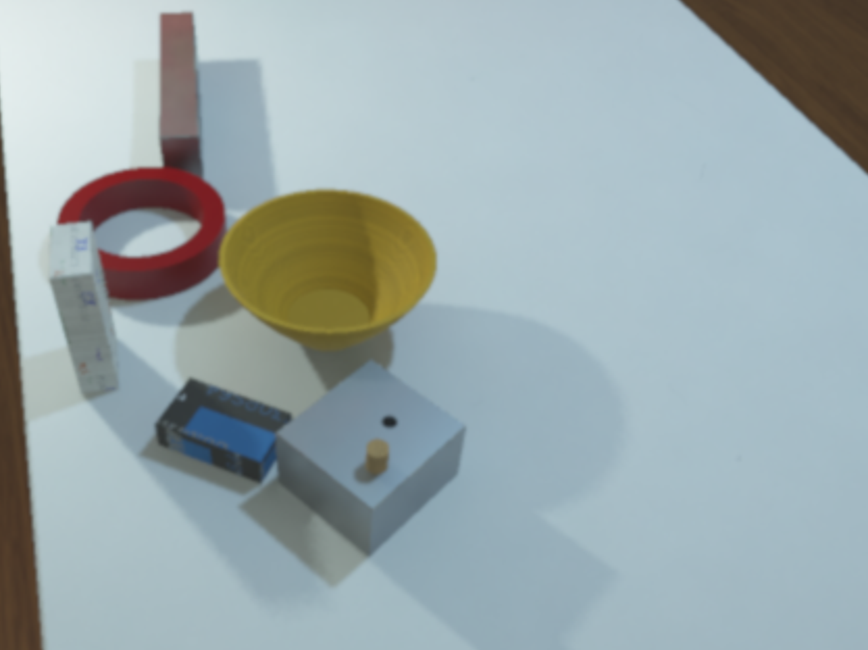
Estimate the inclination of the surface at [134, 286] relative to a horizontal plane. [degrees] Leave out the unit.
90
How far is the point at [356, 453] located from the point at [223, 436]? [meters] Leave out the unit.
0.075
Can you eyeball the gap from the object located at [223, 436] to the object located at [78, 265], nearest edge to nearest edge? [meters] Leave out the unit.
0.040
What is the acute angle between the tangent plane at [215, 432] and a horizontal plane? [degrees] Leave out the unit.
1
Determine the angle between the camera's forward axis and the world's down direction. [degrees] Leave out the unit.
45
